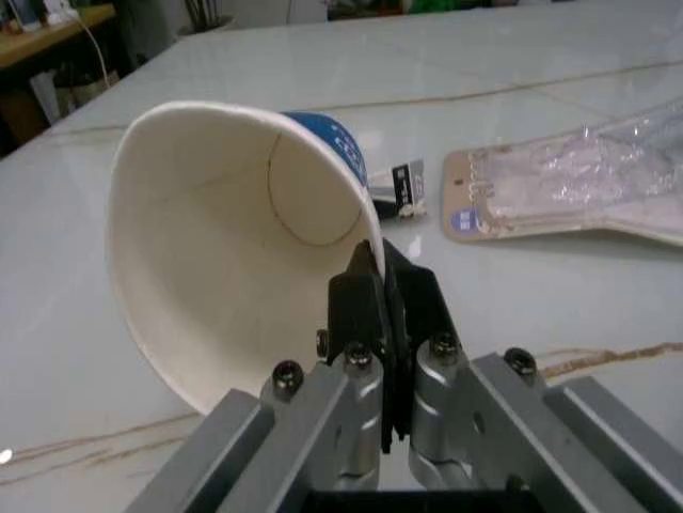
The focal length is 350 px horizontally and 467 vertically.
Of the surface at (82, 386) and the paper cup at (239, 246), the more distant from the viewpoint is the surface at (82, 386).
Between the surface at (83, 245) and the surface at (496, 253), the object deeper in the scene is the surface at (83, 245).
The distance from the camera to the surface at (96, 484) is 17.1 centimetres.
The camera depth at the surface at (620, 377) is 17.0 centimetres.
